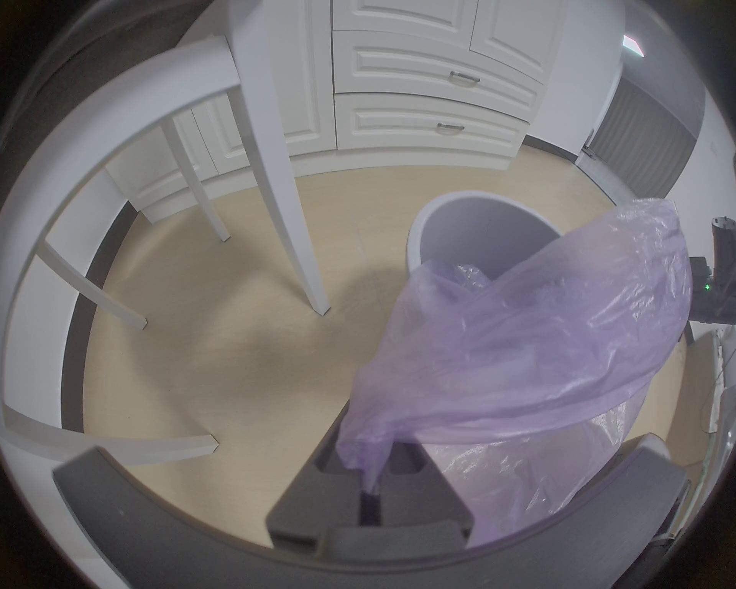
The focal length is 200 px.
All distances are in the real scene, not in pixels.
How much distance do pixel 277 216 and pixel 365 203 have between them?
0.419 meters

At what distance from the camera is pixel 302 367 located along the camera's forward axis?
0.321 m

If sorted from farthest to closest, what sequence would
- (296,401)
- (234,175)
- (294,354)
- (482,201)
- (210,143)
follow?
(234,175) > (210,143) > (294,354) > (296,401) > (482,201)

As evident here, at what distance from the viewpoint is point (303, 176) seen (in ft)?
2.019

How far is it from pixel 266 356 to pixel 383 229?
0.391m

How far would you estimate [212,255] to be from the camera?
0.438 m

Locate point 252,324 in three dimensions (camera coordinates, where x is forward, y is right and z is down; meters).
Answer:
(0.354, -0.228, 0.058)

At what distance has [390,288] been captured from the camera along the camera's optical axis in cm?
40.5

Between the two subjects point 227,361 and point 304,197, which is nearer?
point 227,361

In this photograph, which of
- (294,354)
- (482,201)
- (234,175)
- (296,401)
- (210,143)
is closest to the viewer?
(482,201)

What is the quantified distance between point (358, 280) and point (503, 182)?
31.32 inches

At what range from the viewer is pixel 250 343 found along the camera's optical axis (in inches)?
13.24

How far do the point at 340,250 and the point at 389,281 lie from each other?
5.31 inches

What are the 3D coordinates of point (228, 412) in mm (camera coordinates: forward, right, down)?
(273, -246, 207)

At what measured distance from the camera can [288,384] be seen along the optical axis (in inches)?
12.06

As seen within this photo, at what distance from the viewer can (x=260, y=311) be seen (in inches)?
14.48

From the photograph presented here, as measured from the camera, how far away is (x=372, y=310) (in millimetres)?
380

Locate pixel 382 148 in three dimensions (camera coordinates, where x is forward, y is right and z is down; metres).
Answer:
(0.588, 0.050, -0.507)

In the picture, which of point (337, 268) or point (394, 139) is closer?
point (337, 268)

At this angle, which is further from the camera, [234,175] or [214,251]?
[234,175]

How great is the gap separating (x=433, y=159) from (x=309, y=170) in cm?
47.2

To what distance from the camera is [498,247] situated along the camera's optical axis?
23.4 centimetres

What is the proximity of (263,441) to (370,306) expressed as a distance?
1.014 feet
